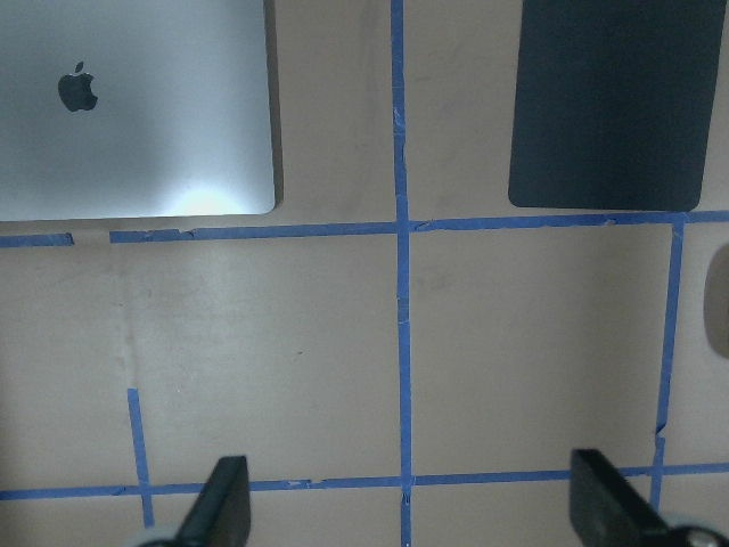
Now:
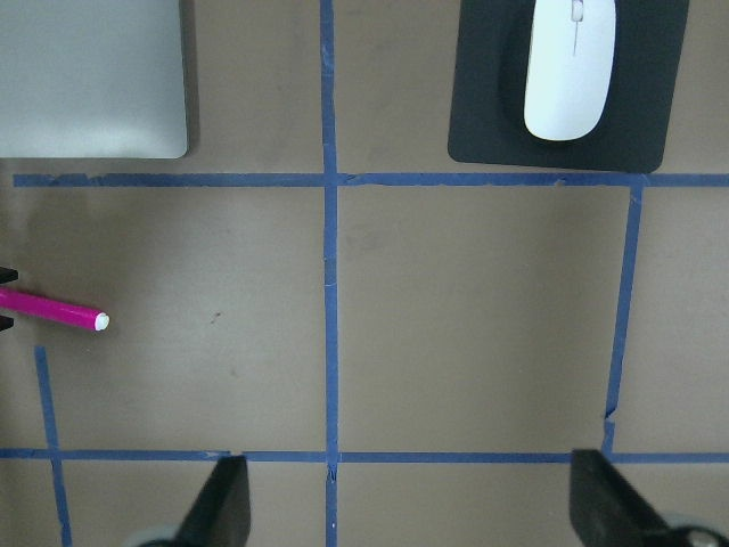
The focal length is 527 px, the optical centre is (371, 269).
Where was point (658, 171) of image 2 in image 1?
[697, 209]
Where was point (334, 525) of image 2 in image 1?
[408, 545]
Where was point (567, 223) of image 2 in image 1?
[617, 258]
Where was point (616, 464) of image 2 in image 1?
[667, 475]
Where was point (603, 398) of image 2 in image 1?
[653, 415]
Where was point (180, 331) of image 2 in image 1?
[265, 369]
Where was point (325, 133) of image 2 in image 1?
[397, 186]
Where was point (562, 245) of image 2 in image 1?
[613, 278]
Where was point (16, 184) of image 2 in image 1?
[113, 240]
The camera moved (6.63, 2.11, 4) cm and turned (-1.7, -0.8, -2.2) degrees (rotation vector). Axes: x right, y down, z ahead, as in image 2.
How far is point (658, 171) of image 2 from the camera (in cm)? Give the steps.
In image 1: (697, 209)
Lens distortion: small
With the camera's turn undone = (697, 209) rotated by (1.7, 0.8, 2.2) degrees = (711, 205)
Parallax in x = 711 − 658 = 53 px
Pixels from centre = 711 − 371 = 340 px
Depth = (focal length × move right − pixels from centre × move ahead) ÷ parallax = (527 × 6.63 − 340 × 4) ÷ 53 = (3494.01 − 1360) ÷ 53 = 2134.01 ÷ 53 = 40.3 cm
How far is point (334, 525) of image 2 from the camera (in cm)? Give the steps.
In image 1: (408, 545)
Lens distortion: small
With the camera's turn undone = (408, 545) rotated by (1.7, 0.8, 2.2) degrees = (405, 527)
Parallax in x = 405 − 334 = 71 px
Pixels from centre = 405 − 371 = 34 px
Depth = (focal length × move right − pixels from centre × move ahead) ÷ parallax = (527 × 6.63 − 34 × 4) ÷ 71 = (3494.01 − 136) ÷ 71 = 3358.01 ÷ 71 = 47.3 cm
